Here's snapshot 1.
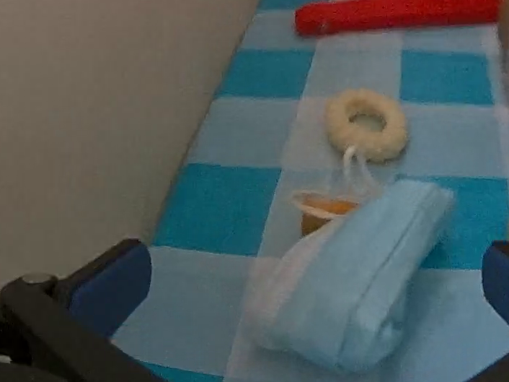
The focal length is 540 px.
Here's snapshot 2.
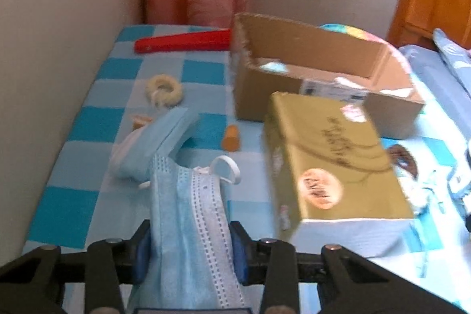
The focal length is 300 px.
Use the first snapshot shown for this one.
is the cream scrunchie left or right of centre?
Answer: right
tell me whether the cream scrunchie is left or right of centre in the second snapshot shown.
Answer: left
